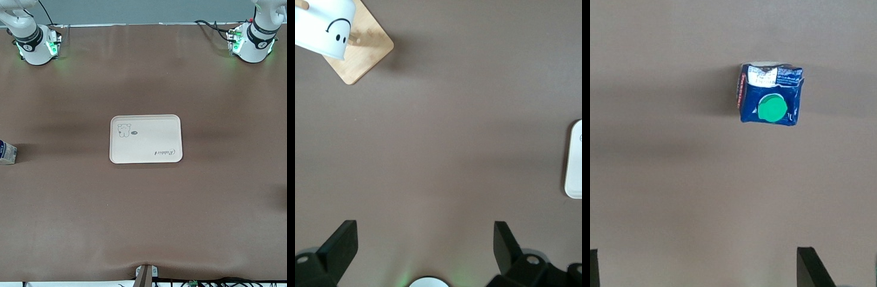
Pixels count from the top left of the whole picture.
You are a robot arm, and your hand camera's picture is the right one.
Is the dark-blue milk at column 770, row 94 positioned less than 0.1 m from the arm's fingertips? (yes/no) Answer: No.
